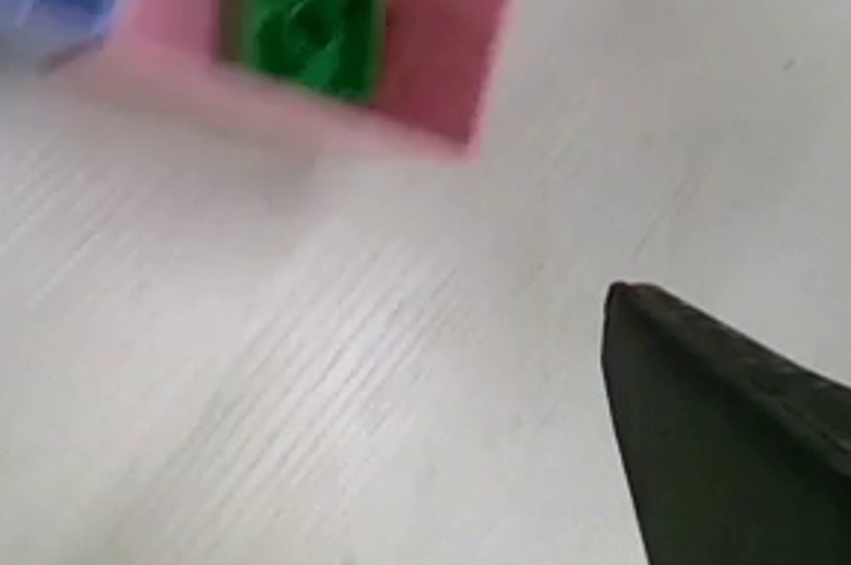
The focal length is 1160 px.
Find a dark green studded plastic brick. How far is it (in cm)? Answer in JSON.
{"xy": [301, 19], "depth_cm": 26.1}
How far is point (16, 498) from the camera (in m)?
0.262
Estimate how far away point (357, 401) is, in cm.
29.4
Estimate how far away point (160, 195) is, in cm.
27.3
